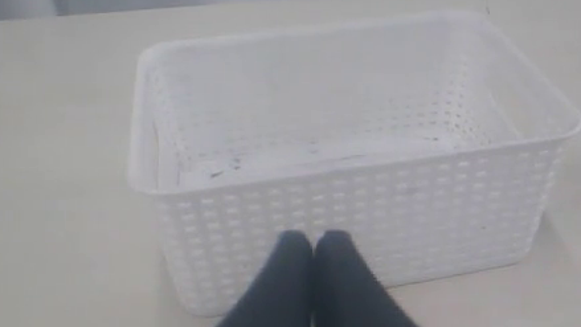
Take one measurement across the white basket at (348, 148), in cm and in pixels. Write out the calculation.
Real span ≈ 20.4 cm
Edge pixels: (132, 187), (579, 131)
Span in pixels = √((579 - 132)² + (187 - 131)²) = 450 px
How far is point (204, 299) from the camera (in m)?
0.331
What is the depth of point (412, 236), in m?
0.324
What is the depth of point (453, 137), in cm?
45.0
